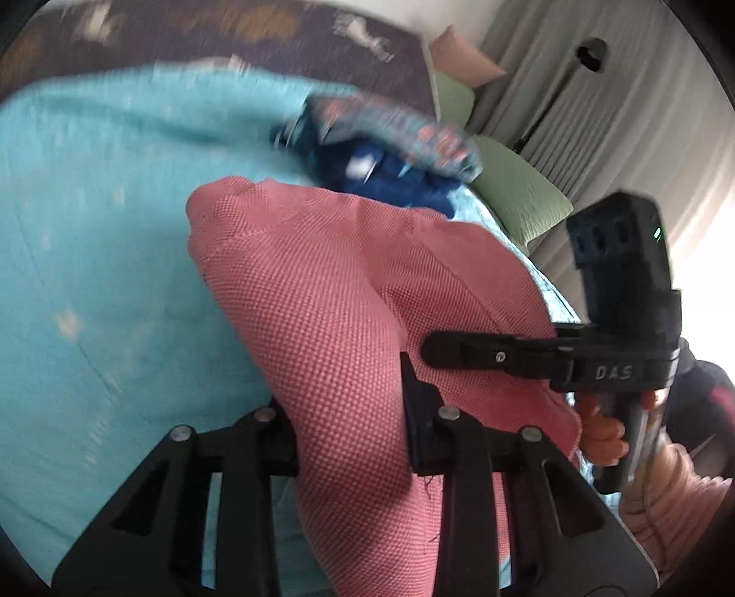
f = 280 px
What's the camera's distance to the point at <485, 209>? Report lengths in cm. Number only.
78.6
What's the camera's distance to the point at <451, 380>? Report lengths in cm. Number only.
13.3
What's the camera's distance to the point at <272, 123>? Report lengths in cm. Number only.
52.2
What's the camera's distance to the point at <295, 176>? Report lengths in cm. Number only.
31.3
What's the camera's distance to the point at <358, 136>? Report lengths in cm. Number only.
25.3
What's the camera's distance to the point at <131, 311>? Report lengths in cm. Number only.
14.1
